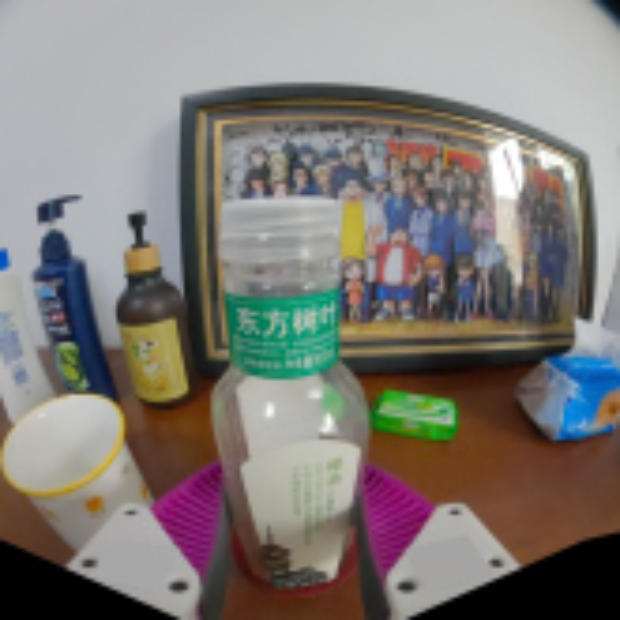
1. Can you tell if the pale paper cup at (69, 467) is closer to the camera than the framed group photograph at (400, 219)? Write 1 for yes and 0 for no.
1
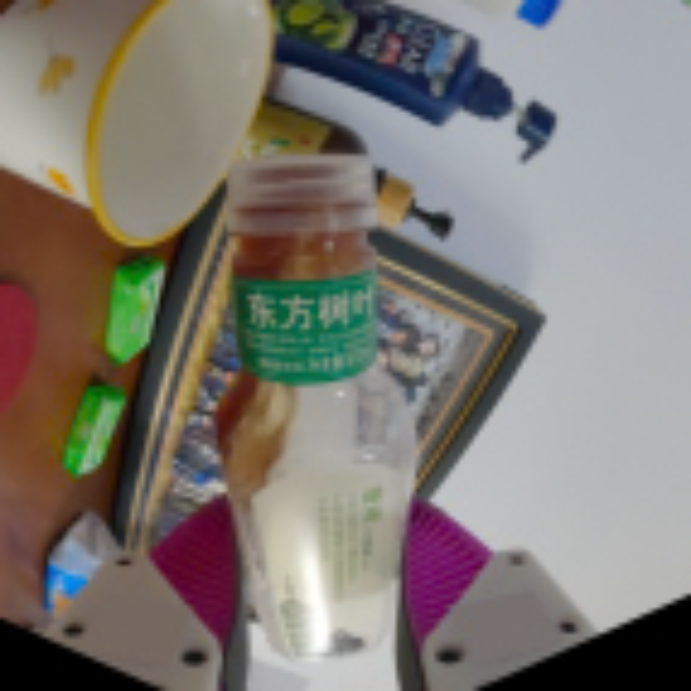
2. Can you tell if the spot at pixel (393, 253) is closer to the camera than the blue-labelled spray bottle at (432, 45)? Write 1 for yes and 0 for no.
0
